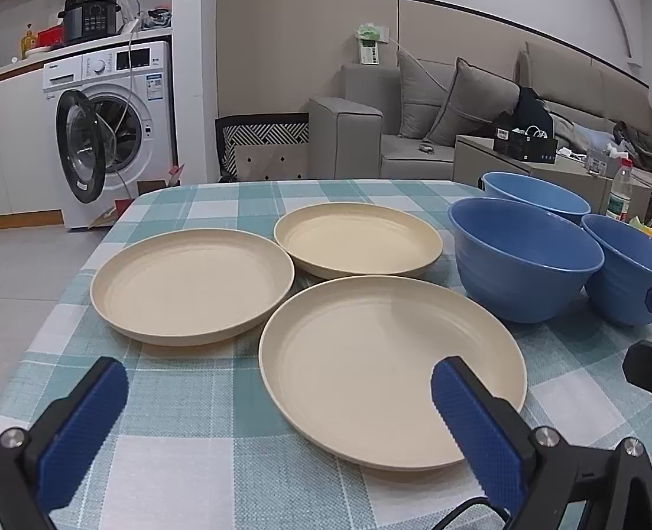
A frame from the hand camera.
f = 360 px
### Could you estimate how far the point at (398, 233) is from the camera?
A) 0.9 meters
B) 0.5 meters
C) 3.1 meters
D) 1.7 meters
B

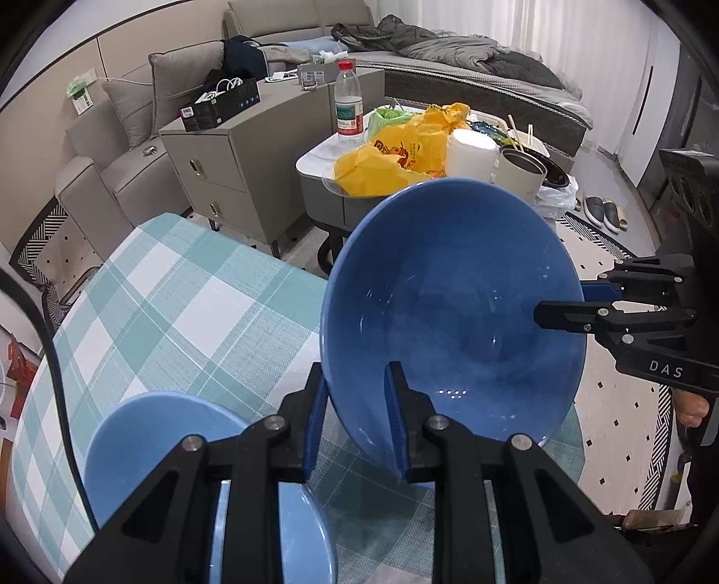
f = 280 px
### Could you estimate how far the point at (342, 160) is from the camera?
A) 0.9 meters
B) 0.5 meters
B

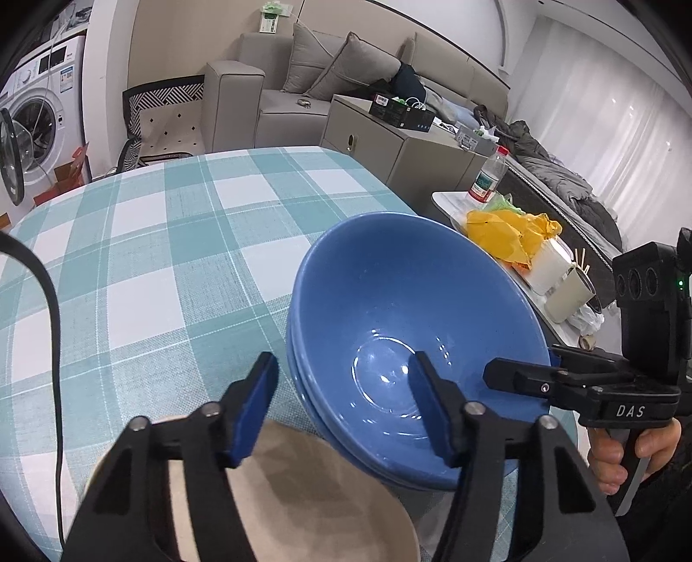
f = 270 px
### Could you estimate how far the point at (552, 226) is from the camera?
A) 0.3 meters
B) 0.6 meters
B

